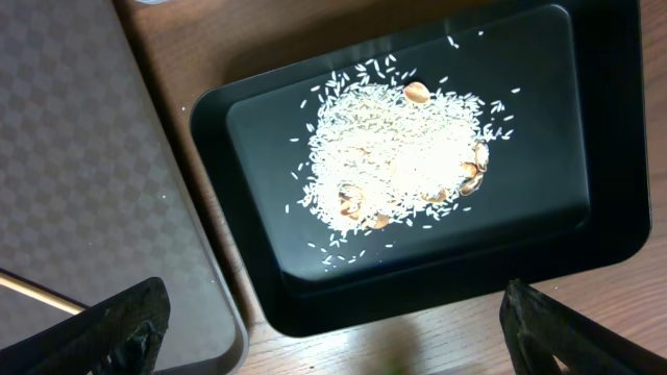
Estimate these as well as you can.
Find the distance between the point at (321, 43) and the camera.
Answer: roughly 0.232 m
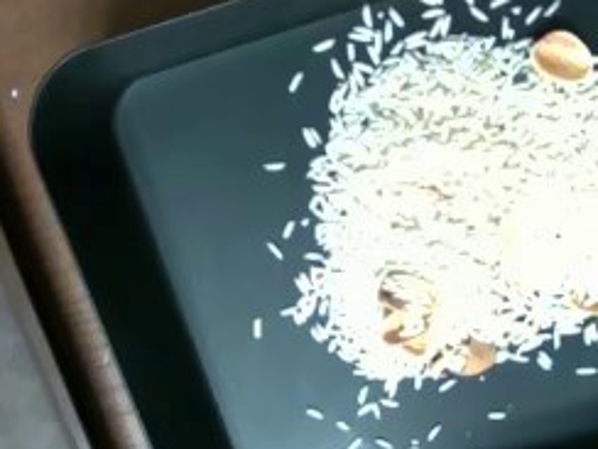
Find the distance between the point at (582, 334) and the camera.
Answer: roughly 0.252 m
